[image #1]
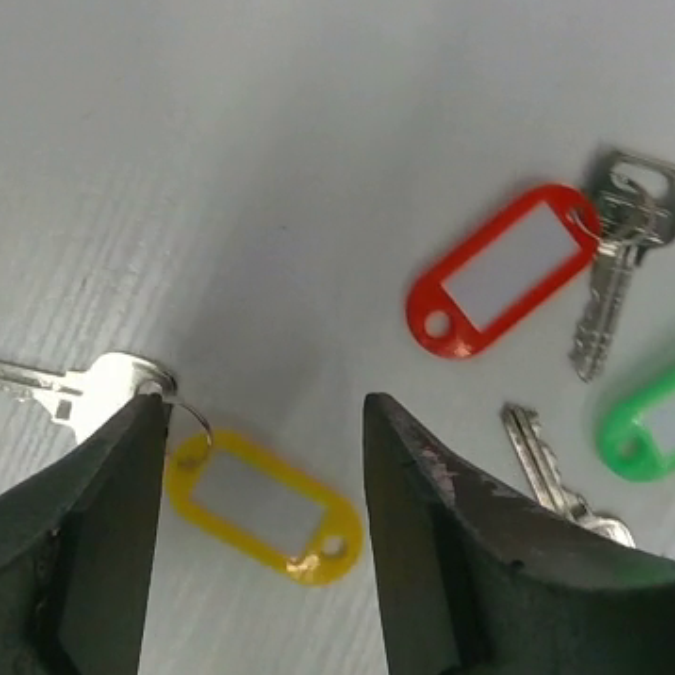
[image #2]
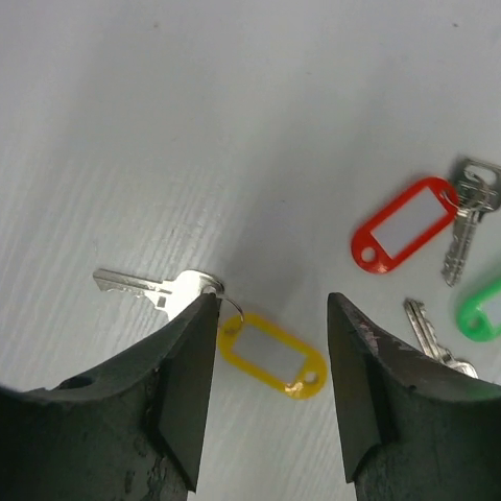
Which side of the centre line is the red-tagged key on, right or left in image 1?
right
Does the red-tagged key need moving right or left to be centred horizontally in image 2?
left
